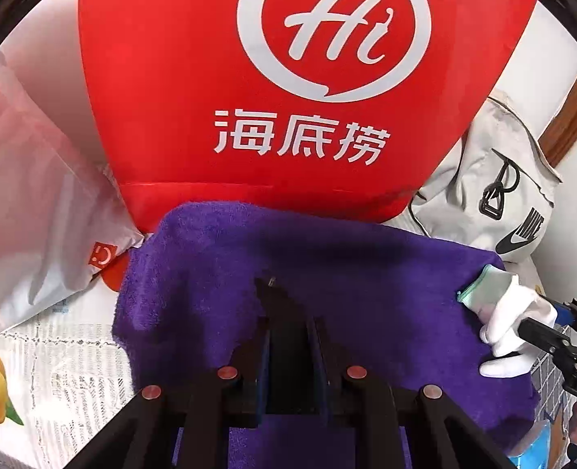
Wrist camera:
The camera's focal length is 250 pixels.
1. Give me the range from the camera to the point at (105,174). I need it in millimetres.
About 148 mm.
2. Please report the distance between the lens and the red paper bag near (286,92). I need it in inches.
About 4.0 in.
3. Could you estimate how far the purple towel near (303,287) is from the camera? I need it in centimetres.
About 17.0 cm.
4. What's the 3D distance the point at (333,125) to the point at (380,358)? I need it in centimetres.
About 15.3 cm.
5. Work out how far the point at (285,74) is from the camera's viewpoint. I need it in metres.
About 0.094 m.
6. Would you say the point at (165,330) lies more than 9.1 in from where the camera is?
Nope.
